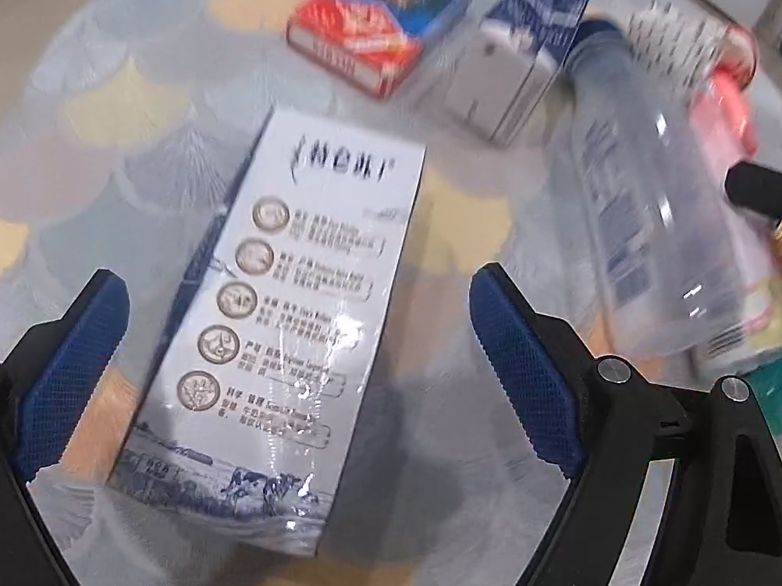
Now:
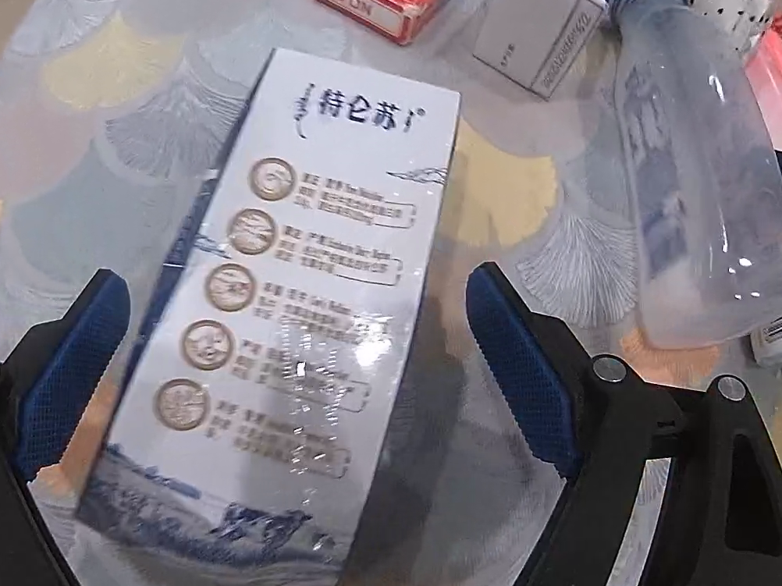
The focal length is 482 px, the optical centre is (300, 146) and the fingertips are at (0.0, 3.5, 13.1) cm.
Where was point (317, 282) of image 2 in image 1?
[306, 297]
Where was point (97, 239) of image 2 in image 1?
[117, 259]
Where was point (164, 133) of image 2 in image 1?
[175, 171]
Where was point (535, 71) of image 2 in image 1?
[496, 124]
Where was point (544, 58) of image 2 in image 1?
[503, 113]
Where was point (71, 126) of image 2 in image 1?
[92, 161]
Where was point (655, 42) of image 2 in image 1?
[607, 97]
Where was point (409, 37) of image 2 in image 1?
[387, 94]
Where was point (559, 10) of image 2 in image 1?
[516, 75]
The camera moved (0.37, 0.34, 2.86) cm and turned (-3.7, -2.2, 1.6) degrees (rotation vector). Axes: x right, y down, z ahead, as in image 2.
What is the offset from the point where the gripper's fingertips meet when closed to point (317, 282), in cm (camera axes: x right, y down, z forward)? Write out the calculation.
Same point in image 1: (306, 297)
Lens distortion: too large to triangulate
Estimated depth ≈ 9.9 cm
Right of the camera = (x - centre x) · depth / focal length = (317 - 300) · 9.9 / 482 = 0.3 cm
Down from the camera = (y - centre y) · depth / focal length = (282 - 146) · 9.9 / 482 = 2.8 cm
From the fingertips = (right, down, depth) - fingertips = (0.3, 2.8, 9.9) - (0.0, 3.5, 13.1) = (0.3, -0.7, -3.2) cm
Is that point where the fingertips would close? maybe
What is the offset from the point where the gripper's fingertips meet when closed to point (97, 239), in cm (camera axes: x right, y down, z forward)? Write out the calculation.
Same point in image 1: (117, 259)
Lens distortion: significant, but it mostly cancels in the depth
Without the rotation = (117, 259) rotated by (3.7, 2.2, -1.6) degrees = (143, 230)
Shift in x = 143 - 97 = 46 px
Pixels from centre = 143 - 300 = -157 px
Depth = (focal length · move right - pixels from centre · move ahead) / shift = (482 · 0.37 - (-157) · 2.86) / 46 = (178.34 - (-449.02)) / 46 = 627.36 / 46 = 13.6 cm
Right of the camera ≈ -6.2 cm
Down from the camera ≈ 2.8 cm
From the fingertips = (right, down, depth) - fingertips = (-6.2, 2.8, 13.6) - (0.0, 3.5, 13.1) = (-6.2, -0.7, 0.5) cm
Is that point where the fingertips would close? no
